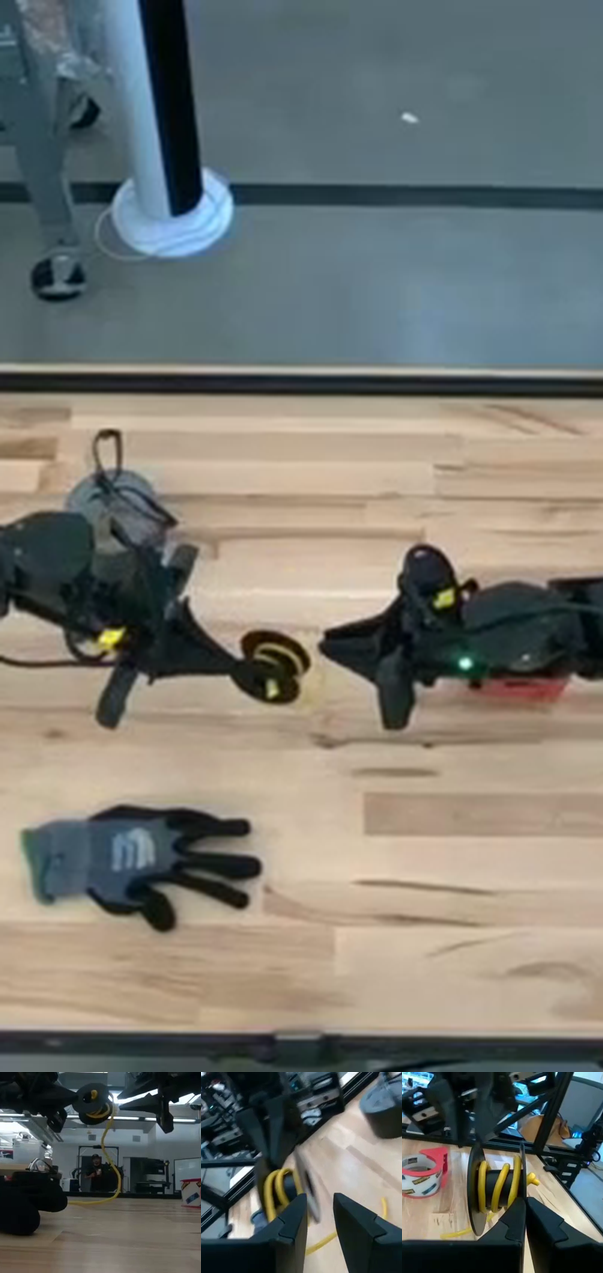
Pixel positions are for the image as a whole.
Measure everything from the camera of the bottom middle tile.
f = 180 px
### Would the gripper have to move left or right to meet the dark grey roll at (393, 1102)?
right

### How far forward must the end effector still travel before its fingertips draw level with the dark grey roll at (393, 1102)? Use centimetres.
23.3 centimetres

